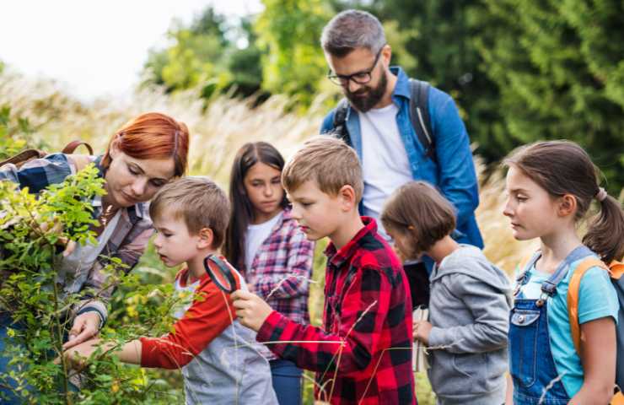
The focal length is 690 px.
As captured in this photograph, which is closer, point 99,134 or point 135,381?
point 135,381

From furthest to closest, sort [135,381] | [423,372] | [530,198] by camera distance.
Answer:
[423,372] > [530,198] > [135,381]

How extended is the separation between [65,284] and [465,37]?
1729 centimetres

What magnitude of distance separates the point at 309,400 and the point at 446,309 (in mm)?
1491

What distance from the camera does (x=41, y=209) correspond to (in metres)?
2.10

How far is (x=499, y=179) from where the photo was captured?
8922 millimetres

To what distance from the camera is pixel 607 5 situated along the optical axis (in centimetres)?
1075

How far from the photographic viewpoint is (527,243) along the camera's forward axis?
639 cm

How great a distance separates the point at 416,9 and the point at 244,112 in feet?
38.5

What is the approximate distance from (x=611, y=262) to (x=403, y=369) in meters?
0.95

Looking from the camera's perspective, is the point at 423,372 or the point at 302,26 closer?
the point at 423,372

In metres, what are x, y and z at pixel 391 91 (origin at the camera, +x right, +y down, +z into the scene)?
(0.47, -0.65, 4.06)

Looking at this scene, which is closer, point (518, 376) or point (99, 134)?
point (518, 376)

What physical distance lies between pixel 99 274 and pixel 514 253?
14.6 ft

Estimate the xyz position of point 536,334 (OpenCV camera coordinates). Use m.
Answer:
(0.87, 0.51, 2.67)

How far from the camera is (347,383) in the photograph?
270 centimetres

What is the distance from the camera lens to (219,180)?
651 cm

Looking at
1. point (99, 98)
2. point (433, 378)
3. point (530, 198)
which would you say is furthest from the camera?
point (99, 98)

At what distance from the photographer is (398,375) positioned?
266 cm

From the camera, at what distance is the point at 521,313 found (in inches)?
108

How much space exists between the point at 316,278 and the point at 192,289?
2.49m

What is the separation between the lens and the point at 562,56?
12469 millimetres

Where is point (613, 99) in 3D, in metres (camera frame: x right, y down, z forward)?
(4.64, -1.59, 10.64)
